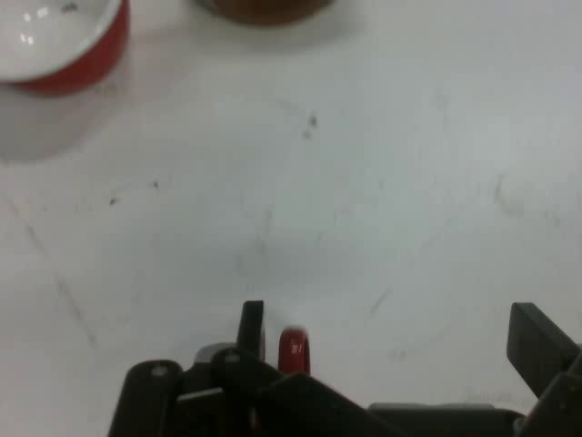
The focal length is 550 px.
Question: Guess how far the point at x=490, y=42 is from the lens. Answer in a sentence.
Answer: From where the picture was taken, the point at x=490, y=42 is about 42.9 cm away.

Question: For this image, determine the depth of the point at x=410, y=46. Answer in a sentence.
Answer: From the look of it, the point at x=410, y=46 is 43.7 cm from the camera.

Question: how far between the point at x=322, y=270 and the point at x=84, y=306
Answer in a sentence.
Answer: The direct distance between the point at x=322, y=270 and the point at x=84, y=306 works out to 17.7 cm.

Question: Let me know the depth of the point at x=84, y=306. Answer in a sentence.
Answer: The photo places the point at x=84, y=306 at a depth of 40.8 cm.

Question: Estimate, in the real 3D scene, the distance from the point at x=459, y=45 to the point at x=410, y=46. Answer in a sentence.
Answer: The direct distance between the point at x=459, y=45 and the point at x=410, y=46 works out to 3.7 cm.

